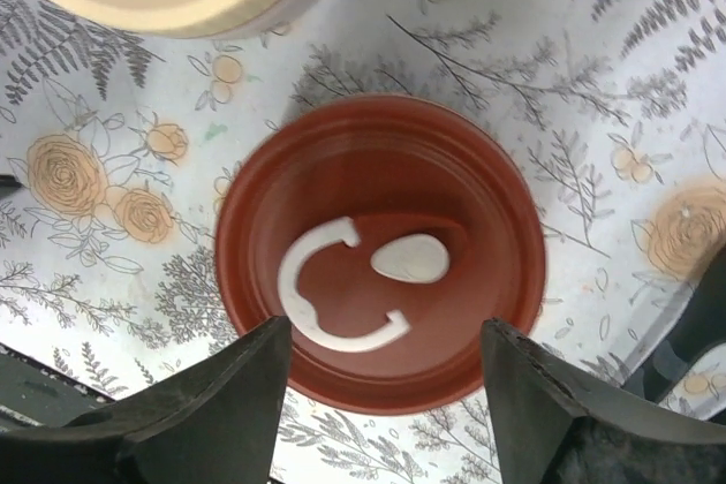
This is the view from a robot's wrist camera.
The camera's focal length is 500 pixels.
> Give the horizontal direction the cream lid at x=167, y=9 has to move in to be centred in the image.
Right.
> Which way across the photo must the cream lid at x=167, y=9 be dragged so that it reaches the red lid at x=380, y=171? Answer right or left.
Right.
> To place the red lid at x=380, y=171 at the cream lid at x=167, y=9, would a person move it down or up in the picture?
Up.
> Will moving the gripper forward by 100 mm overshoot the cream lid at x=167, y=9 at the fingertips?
Yep.
